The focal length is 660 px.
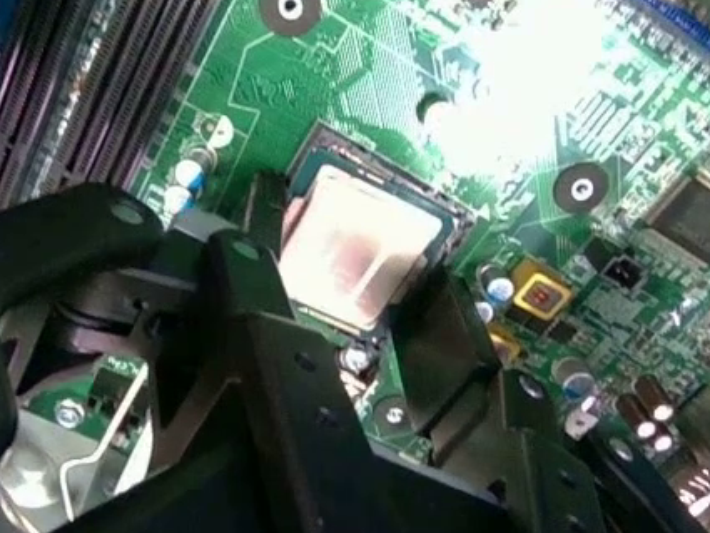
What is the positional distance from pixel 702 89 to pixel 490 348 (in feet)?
0.233

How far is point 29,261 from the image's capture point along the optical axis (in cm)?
8.6

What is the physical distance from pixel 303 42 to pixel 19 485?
0.492 feet

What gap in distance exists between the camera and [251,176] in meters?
0.145

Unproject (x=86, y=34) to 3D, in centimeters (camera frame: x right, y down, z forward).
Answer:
(-5.3, -4.6, 12.8)

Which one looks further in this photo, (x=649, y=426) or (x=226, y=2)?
(x=649, y=426)

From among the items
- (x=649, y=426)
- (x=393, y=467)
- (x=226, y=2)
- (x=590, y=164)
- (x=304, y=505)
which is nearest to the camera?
(x=304, y=505)

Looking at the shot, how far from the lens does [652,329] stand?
172 mm

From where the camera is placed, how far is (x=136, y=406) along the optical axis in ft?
0.541

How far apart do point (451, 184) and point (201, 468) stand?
0.095 metres

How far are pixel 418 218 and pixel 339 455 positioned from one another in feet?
0.262

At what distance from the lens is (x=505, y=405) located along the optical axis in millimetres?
114

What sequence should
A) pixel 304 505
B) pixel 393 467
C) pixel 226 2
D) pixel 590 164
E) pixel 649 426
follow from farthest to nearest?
pixel 649 426 → pixel 590 164 → pixel 226 2 → pixel 393 467 → pixel 304 505

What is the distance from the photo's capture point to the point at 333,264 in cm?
15.1

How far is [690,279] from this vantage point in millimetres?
166

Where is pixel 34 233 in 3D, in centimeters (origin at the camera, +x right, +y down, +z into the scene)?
(-4.6, -0.5, 9.2)

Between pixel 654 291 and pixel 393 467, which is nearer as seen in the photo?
pixel 393 467

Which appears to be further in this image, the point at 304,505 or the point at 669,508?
the point at 669,508

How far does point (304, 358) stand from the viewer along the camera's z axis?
9.0cm

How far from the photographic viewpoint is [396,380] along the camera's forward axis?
17.3 centimetres

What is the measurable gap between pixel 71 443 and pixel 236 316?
122 millimetres

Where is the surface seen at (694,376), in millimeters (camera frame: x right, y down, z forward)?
(90, 29, 180)

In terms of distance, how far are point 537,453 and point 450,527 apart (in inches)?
0.84
